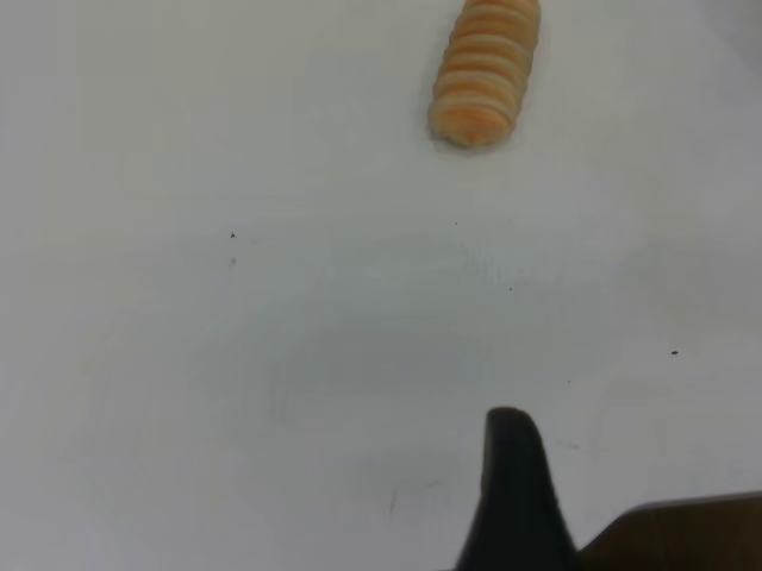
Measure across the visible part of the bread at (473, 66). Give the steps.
Actual size ≈ 6.2 cm
Edge pixels: (444, 59), (527, 80)
Size in pixels = √((527 - 444)² + (80 - 59)²) = 86 px
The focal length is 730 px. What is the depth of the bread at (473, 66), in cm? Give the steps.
Distance from the camera = focal length · actual size / size in pixels = 730 · 6.2 / 86 = 52.6 cm
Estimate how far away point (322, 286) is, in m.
0.483
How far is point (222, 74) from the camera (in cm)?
56.9
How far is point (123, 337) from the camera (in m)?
0.469
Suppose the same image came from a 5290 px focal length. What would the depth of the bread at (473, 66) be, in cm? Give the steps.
Distance from the camera = focal length · actual size / size in pixels = 5290 · 6.2 / 86 = 381.4 cm
